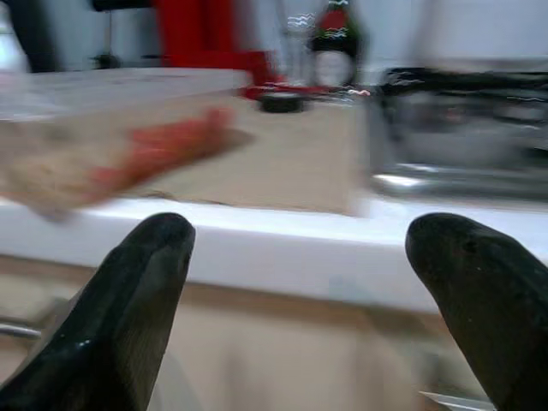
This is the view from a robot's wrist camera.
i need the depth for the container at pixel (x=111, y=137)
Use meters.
0.188 meters

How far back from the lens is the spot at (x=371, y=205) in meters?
0.183 meters

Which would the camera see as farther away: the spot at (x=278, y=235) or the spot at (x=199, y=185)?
The spot at (x=199, y=185)

